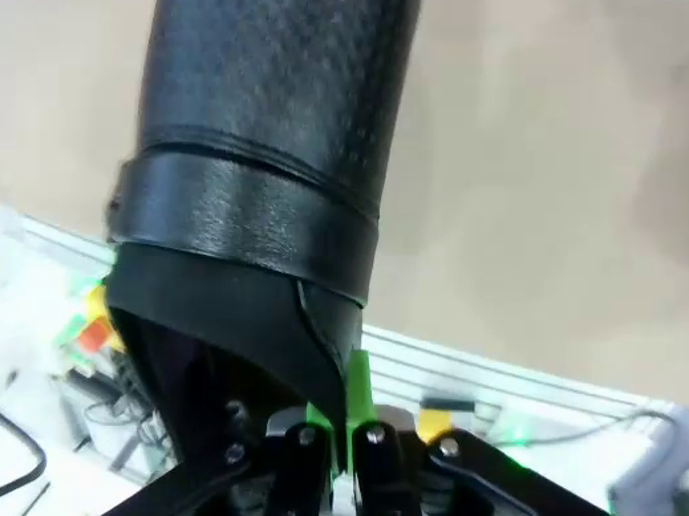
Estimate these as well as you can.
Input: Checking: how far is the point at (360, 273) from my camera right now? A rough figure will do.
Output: Roughly 0.11m.
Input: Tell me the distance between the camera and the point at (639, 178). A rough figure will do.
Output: Somewhere near 0.27m.
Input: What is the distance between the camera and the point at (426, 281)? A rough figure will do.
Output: 0.35m, roughly.
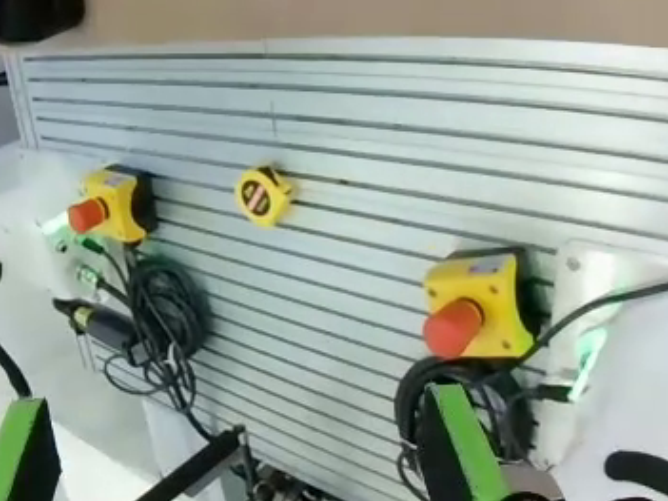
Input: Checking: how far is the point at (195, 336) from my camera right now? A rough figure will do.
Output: Roughly 0.88m.
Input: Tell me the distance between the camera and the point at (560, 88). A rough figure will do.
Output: Somewhere near 0.50m.
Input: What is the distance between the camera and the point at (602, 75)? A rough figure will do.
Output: 0.47m, roughly.
